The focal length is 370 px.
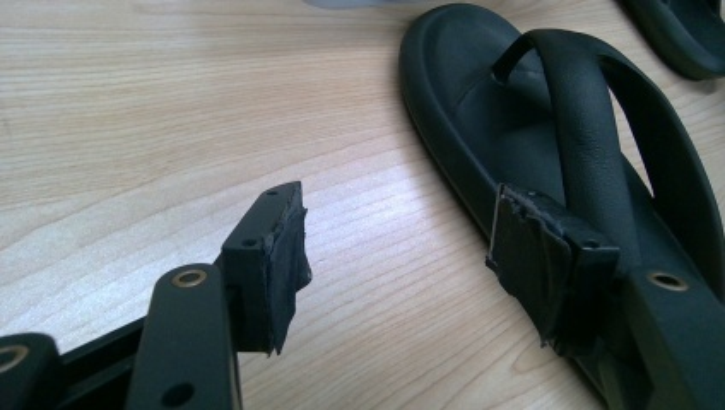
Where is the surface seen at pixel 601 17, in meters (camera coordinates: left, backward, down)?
(-0.215, -0.332, -0.169)

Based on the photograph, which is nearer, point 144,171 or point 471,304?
point 144,171

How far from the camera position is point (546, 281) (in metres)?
0.082

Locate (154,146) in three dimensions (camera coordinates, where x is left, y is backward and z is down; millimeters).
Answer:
(86, -153, -25)

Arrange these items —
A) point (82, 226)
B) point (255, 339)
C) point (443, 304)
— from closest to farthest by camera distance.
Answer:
1. point (255, 339)
2. point (82, 226)
3. point (443, 304)

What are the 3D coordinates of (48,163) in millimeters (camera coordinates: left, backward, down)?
(118, -138, -16)

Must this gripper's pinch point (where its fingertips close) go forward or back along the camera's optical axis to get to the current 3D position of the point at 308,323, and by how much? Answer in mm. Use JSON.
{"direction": "forward", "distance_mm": 33}

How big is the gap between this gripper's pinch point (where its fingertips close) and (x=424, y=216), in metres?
0.074

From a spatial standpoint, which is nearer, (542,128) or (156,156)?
(156,156)

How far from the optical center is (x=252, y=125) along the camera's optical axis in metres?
0.172

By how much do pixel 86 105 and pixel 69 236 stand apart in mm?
57

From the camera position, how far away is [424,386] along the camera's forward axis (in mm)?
149

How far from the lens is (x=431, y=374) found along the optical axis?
0.152 meters

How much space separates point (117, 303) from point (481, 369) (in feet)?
0.474

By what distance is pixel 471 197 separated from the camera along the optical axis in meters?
0.177

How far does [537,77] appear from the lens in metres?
0.227

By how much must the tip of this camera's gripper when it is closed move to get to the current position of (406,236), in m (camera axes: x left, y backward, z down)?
(-0.010, -0.063, 0.013)

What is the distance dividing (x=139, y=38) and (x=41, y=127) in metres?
0.059

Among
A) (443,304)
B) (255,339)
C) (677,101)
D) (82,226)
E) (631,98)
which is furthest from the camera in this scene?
(677,101)

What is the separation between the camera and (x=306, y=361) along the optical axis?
5.46 inches

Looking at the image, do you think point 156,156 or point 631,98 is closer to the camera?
point 156,156

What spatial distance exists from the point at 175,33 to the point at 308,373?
168mm

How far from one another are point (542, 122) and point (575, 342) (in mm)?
170

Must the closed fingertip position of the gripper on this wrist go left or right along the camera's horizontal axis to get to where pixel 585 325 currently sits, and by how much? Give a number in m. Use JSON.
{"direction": "right", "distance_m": 0.037}

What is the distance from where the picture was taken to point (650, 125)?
194 mm

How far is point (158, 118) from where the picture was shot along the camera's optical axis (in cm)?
15.8

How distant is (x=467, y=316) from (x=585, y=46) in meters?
0.143
